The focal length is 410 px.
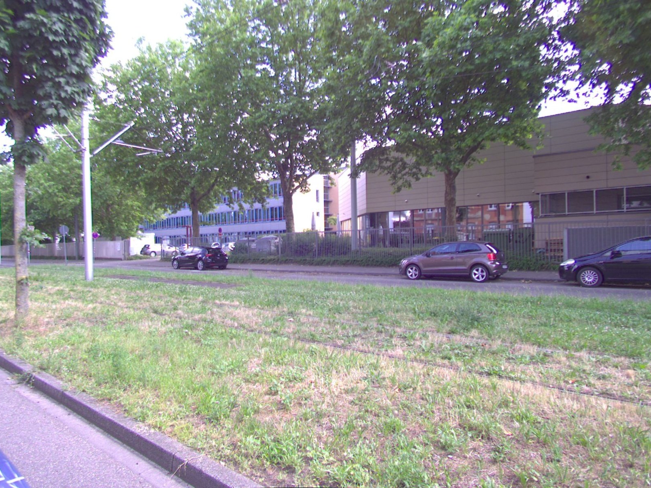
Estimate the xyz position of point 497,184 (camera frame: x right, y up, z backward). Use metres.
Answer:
(10.48, 3.54, -25.39)

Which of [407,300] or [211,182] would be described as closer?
[407,300]

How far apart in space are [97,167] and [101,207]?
9.26 metres

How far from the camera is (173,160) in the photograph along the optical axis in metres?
30.4

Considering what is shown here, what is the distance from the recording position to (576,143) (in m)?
22.9

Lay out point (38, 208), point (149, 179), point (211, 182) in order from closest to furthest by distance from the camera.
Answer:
point (149, 179)
point (211, 182)
point (38, 208)

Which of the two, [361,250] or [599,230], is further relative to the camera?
[361,250]

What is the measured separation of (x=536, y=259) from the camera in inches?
680

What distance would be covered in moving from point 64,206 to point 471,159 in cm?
3806

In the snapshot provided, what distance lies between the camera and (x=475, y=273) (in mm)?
14425

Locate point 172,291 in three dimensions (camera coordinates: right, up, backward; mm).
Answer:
(-4586, -1375, -11918)

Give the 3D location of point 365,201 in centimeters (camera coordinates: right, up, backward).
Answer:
(299, 319, -3122)

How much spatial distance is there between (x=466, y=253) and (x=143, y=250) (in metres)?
37.2

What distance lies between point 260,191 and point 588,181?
19323 millimetres

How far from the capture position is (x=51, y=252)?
167ft

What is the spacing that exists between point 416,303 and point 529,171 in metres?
19.5

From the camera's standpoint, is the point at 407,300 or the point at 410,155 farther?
the point at 410,155

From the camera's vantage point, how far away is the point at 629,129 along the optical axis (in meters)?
12.8

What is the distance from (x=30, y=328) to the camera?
6360 millimetres

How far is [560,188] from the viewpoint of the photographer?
1949 cm

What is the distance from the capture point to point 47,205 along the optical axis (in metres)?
37.9

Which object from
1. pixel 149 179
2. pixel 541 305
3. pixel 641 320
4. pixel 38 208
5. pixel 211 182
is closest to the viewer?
pixel 641 320

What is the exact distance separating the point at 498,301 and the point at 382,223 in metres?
28.6
